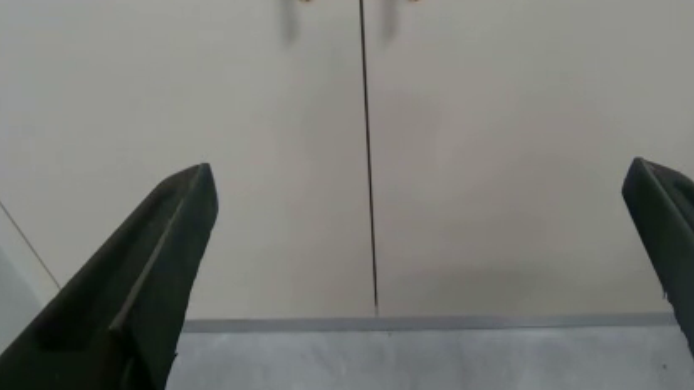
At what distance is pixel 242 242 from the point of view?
2.060 ft

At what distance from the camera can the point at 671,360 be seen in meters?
0.760

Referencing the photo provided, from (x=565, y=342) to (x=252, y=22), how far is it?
0.640 metres

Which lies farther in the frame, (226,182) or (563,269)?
(563,269)

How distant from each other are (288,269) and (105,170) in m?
0.226

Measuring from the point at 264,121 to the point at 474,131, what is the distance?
19.4 centimetres

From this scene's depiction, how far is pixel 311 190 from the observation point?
0.570 metres

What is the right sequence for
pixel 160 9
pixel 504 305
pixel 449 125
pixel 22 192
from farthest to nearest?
pixel 504 305, pixel 22 192, pixel 449 125, pixel 160 9

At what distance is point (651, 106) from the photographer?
1.595ft

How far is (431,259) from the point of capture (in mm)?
642

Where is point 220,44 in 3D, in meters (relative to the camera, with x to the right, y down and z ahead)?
(-0.102, -0.123, 0.459)

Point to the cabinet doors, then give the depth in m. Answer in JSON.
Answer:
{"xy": [520, 98], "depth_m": 0.485}

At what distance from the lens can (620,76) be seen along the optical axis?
0.467 metres

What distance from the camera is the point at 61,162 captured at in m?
0.555

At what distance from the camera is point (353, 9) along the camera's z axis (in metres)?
0.433

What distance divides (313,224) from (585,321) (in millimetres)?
471

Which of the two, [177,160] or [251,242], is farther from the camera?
[251,242]

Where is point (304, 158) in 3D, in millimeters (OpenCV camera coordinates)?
(-40, -35, 540)
